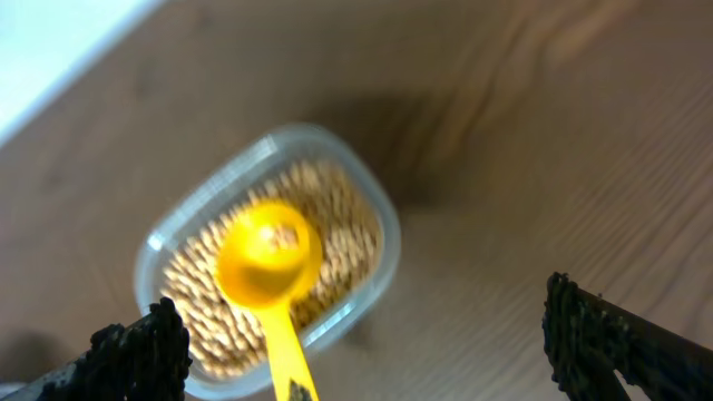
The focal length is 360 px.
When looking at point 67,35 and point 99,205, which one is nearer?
point 99,205

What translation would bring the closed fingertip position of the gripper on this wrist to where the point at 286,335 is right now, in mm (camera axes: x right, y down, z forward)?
(-35, 37, 94)

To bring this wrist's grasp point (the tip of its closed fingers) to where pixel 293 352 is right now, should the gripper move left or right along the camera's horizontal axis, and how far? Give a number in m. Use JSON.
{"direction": "left", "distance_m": 0.030}

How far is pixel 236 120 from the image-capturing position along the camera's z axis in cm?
33.3

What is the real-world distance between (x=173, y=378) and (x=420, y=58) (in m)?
0.283

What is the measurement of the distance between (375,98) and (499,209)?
133 mm

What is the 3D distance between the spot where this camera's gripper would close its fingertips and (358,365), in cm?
17.5

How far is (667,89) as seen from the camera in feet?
0.794

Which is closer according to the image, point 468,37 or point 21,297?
point 468,37

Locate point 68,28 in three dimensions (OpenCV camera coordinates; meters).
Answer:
(-0.296, -0.178, 0.373)

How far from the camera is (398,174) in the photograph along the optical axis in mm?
278

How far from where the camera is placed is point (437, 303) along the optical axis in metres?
0.246

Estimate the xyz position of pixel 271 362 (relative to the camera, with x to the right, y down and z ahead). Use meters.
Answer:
(-0.042, 0.085, 0.187)

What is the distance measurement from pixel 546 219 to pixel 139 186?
1.146 ft

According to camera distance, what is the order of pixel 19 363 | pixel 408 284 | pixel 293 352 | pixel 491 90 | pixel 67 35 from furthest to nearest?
pixel 67 35, pixel 19 363, pixel 491 90, pixel 408 284, pixel 293 352

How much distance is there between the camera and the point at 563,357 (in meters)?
0.077

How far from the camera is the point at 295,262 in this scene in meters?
0.218

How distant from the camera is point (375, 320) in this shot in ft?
0.833

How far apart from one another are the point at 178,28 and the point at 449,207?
0.343m

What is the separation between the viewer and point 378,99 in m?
0.300

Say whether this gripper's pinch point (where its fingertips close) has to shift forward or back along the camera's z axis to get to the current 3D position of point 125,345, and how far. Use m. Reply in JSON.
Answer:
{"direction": "back", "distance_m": 0.018}

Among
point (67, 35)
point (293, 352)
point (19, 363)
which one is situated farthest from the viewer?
point (67, 35)

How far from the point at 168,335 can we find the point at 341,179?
16.1 cm

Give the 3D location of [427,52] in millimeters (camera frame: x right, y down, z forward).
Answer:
(62, -121, 300)

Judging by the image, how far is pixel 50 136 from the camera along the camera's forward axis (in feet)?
1.296

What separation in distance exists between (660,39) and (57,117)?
567 millimetres

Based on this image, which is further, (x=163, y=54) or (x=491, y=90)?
(x=163, y=54)
